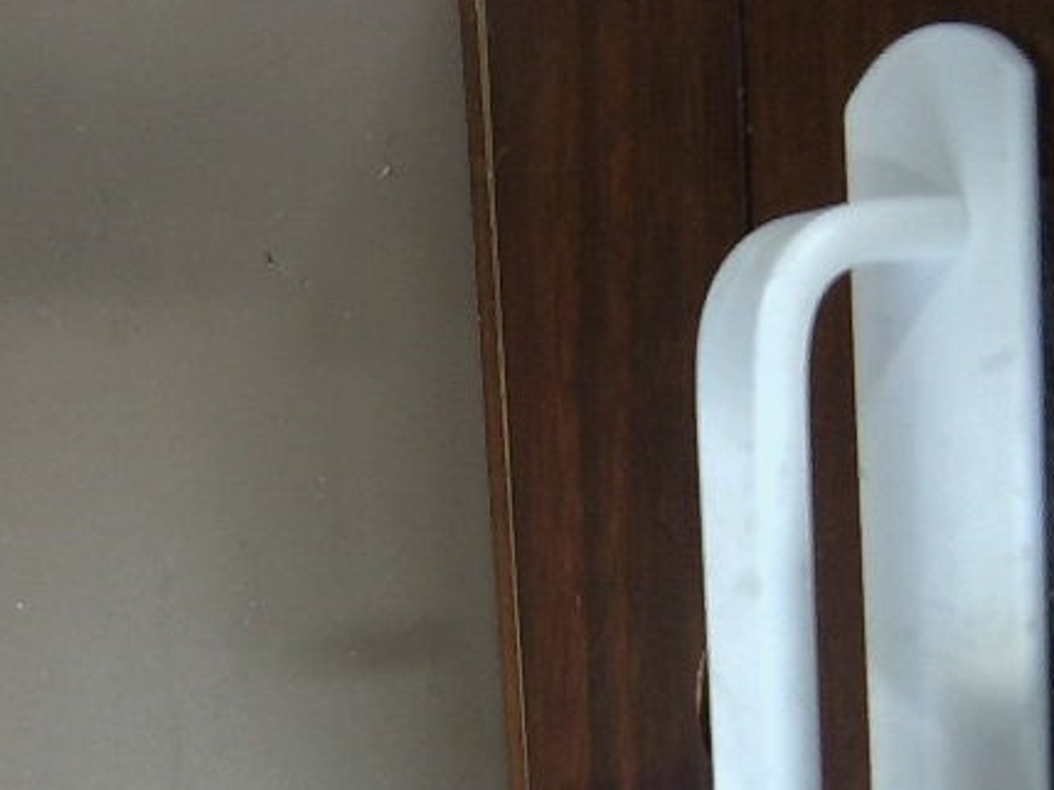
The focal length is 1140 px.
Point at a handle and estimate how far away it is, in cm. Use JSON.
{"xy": [934, 230], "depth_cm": 13.5}
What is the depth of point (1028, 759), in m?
0.136
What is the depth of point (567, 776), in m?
0.271
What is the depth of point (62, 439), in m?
0.259
